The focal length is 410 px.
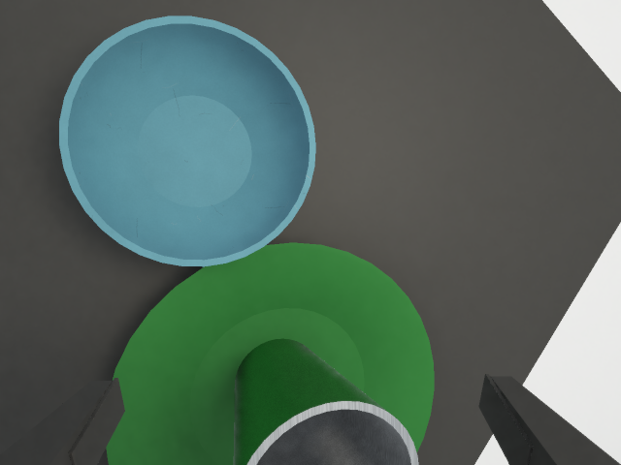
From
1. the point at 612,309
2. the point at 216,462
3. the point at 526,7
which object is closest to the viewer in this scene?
the point at 216,462

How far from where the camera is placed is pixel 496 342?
0.28m

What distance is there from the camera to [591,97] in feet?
0.91

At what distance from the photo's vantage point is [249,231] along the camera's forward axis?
19.6cm

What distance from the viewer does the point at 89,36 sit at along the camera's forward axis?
18.8 centimetres

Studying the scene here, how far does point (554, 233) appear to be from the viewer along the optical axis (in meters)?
0.28

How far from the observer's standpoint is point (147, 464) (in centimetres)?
20.2

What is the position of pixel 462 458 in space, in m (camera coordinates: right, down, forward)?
(0.103, 0.154, 0.277)

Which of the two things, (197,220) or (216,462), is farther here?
(216,462)

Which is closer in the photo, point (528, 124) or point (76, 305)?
point (76, 305)

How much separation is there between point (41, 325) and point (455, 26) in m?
0.28

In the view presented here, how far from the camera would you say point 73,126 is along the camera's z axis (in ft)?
0.53

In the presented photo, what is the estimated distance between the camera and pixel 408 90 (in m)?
0.24

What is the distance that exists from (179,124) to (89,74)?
1.83 inches

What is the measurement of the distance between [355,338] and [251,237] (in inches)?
3.67

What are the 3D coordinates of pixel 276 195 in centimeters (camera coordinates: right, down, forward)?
(-1.7, -1.8, 20.1)

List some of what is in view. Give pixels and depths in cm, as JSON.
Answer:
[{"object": "cup", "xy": [302, 392], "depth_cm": 15.0}, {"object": "bowl", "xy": [187, 140], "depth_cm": 20.1}, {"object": "plate", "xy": [247, 314], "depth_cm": 21.8}]

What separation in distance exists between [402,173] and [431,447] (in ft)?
0.59
